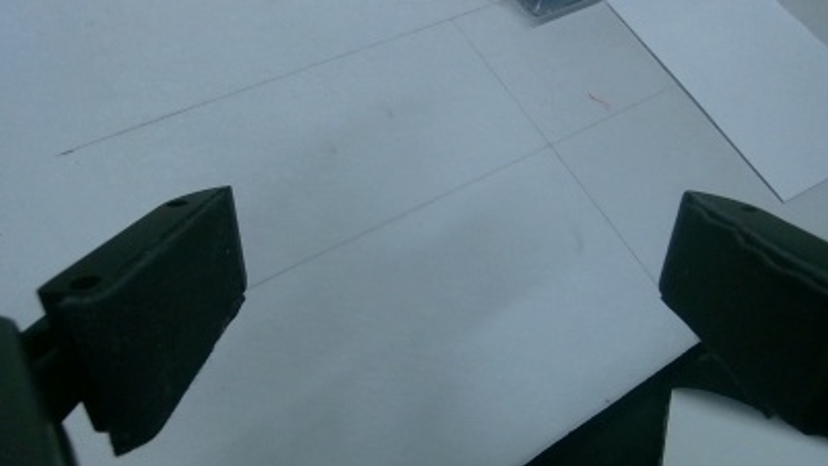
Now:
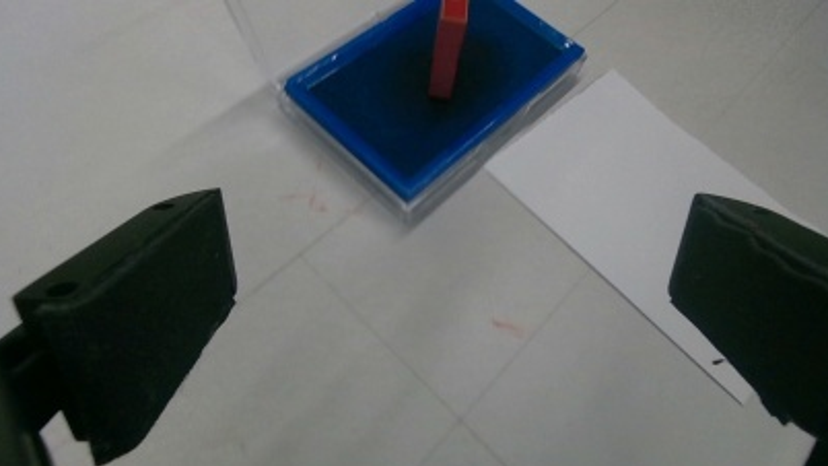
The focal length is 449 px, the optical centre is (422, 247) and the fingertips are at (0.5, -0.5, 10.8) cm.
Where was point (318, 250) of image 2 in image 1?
[465, 19]
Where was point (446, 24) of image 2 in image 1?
out of view
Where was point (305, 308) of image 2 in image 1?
[450, 50]
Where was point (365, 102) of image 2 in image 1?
out of view
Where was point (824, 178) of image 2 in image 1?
out of view
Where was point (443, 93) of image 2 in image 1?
out of view
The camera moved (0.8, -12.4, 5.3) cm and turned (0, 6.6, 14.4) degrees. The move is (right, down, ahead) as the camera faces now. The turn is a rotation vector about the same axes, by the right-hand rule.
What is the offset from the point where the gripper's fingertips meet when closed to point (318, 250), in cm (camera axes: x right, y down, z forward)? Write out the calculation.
Match in image 1: (465, 19)
Lens distortion: small
Without the rotation = (465, 19) rotated by (0, -6.6, -14.4) degrees = (356, 21)
Disparity in y = 21 - 250 = -229 px
Pixels from centre = 21 - 247 = -226 px
Depth = (focal length × move down - pixels from centre × move ahead) / disparity = (449 × (-12.4) - (-226) × 5.3) / (-229) = (-5567.6 - (-1197.8)) / (-229) = -4369.8 / (-229) = 19.1 cm
Right of the camera = (x - centre x) × depth / focal length = (318 - 422) × 19.1 / 449 = -4.4 cm
Down from the camera = (y - centre y) × depth / focal length = (250 - 247) × 19.1 / 449 = 0.1 cm
Offset = (right, down, depth) - fingertips = (-4.4, 0.1, 19.1) - (0.5, -0.5, 10.8) = (-4.9, 0.6, 8.3) cm
Between the fingers? no
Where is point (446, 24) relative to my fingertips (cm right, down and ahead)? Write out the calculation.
Match in image 1: out of view, so can't triangulate
Estimated depth ≈ 17.9 cm
Right of the camera = (x - centre x) × depth / focal length = (446 - 422) × 17.9 / 449 = 1.0 cm
Down from the camera = (y - centre y) × depth / focal length = (24 - 247) × 17.9 / 449 = -8.9 cm
Offset = (right, down, depth) - fingertips = (1.0, -8.9, 17.9) - (0.5, -0.5, 10.8) = (0.5, -8.4, 7.1) cm
Between the fingers? no
